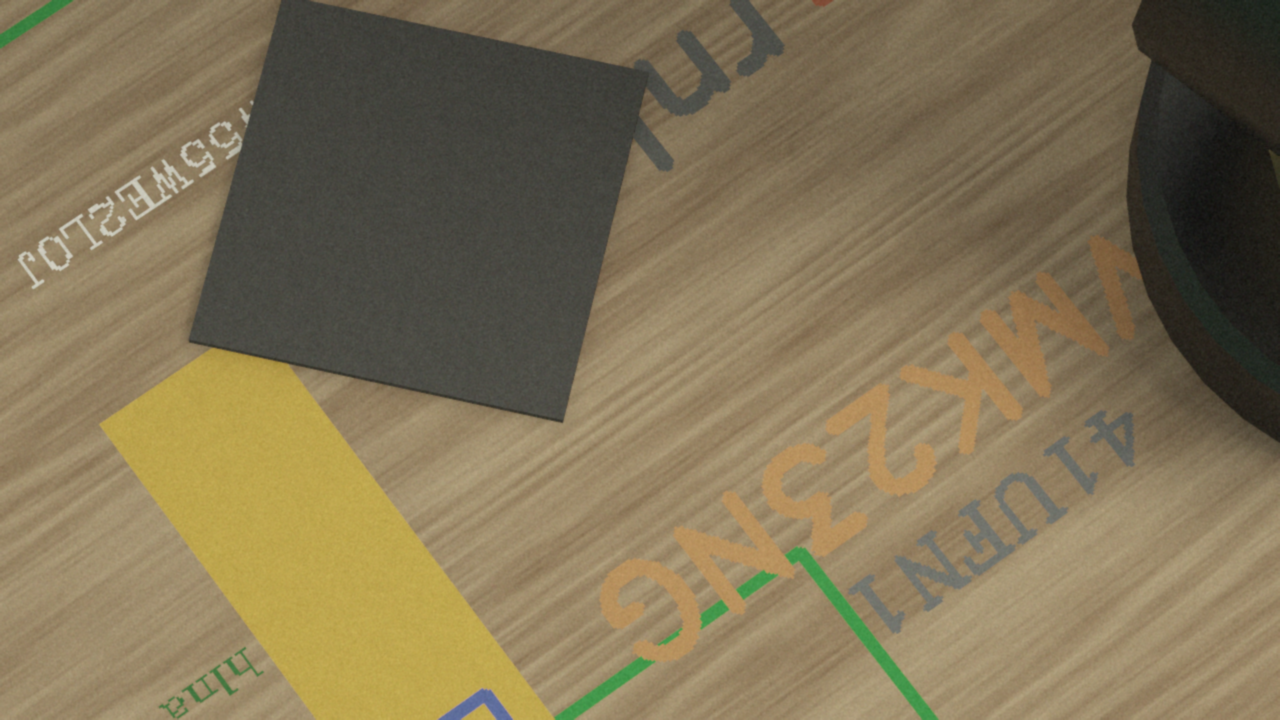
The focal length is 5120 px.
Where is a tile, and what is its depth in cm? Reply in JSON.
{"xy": [420, 208], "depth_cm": 115.6}
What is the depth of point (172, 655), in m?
1.123
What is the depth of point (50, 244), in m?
1.156
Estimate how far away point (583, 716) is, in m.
1.119
